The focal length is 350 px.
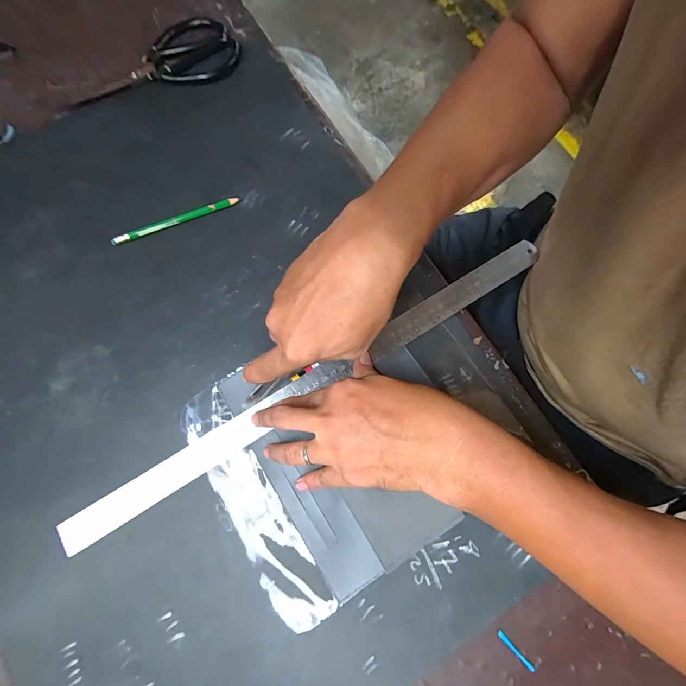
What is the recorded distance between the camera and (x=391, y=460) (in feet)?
0.768

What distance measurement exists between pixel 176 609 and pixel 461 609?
235 millimetres

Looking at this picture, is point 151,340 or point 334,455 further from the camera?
point 151,340

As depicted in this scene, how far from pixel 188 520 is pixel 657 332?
0.392 meters

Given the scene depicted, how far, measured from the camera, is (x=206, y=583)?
295 mm

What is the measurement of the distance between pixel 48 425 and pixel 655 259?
0.499 meters

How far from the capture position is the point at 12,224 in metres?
0.385

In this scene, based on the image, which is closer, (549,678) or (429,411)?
(429,411)

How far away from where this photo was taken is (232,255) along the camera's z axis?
1.229 feet

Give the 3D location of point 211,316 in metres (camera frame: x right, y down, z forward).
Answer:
(-0.133, -0.027, 0.357)

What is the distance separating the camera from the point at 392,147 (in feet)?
4.393

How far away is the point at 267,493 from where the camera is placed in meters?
0.313

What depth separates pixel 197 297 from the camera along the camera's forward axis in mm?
363

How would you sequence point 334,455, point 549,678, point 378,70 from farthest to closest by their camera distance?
point 378,70, point 549,678, point 334,455

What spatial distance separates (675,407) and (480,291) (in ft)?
0.589

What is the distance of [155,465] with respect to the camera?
0.317m

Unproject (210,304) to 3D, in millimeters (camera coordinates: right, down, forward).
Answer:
(-136, -40, 360)

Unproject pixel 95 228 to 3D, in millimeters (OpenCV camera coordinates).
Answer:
(-272, -126, 385)

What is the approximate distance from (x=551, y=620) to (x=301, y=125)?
555mm

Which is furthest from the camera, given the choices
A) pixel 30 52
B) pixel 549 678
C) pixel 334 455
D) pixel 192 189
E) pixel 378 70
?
pixel 378 70

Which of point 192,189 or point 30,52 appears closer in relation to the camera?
point 192,189

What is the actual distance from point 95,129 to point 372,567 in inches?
21.82

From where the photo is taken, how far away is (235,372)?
0.339m
